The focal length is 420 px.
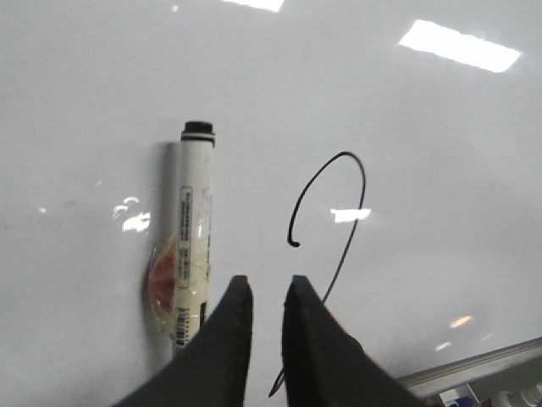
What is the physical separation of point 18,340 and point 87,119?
91mm

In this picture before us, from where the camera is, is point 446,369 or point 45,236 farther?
point 446,369

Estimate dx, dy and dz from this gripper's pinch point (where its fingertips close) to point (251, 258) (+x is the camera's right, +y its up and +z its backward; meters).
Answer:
(-0.010, -0.005, -0.104)

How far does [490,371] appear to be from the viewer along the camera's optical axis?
36.0cm

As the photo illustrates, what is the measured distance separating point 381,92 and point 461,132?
92mm

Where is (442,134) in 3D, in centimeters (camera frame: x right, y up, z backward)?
(12.4, 3.8, -30.5)

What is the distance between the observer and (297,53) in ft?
0.749

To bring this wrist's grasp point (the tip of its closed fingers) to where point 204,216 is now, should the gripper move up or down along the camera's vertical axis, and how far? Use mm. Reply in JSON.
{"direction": "up", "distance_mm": 20}

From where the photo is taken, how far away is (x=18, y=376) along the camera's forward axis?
6.51 inches

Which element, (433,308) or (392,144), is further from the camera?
(433,308)

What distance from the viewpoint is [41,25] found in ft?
0.532

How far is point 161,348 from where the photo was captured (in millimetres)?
196

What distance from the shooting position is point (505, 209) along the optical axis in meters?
0.361

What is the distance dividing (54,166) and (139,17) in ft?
0.238

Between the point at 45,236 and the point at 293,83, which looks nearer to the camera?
the point at 45,236

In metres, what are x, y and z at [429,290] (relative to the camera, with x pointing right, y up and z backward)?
(0.114, -0.075, -0.304)

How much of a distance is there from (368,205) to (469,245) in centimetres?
12.0

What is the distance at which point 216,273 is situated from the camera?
209 millimetres

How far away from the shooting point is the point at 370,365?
7.4 centimetres

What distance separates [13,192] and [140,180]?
0.047 metres

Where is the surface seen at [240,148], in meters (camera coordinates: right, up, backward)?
(-0.016, 0.019, -0.213)

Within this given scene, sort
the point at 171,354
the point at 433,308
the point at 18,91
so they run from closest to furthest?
1. the point at 18,91
2. the point at 171,354
3. the point at 433,308

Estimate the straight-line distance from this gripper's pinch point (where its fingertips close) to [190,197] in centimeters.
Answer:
8.1

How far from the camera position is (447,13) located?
11.76 inches

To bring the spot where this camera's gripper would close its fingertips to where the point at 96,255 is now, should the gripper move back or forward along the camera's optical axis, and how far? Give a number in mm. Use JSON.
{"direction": "forward", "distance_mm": 62}

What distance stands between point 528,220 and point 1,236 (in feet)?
1.330

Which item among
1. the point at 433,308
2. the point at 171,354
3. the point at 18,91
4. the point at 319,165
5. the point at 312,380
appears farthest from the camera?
the point at 433,308
